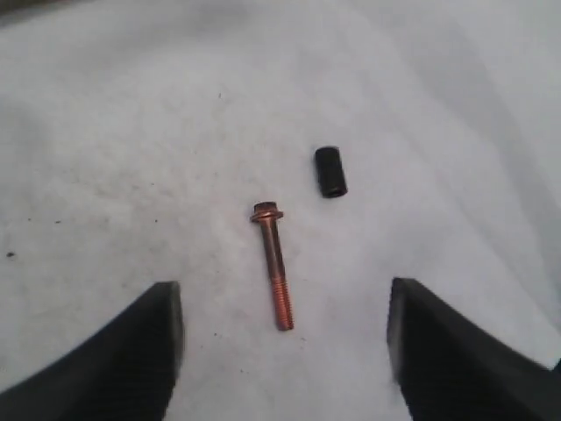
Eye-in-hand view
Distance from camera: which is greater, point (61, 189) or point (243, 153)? point (243, 153)
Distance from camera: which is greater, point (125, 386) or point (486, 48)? point (486, 48)
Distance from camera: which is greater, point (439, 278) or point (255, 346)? point (439, 278)
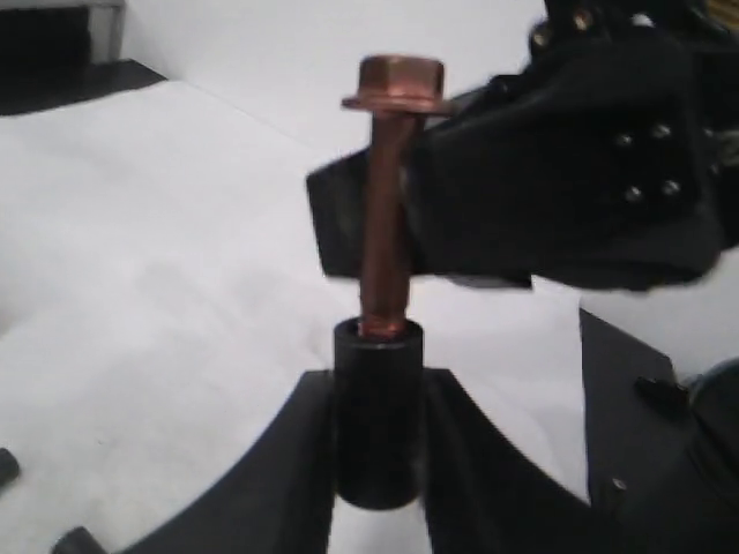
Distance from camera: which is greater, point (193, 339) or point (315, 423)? point (193, 339)
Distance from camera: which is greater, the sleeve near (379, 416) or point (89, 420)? point (89, 420)
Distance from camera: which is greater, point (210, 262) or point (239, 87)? point (239, 87)
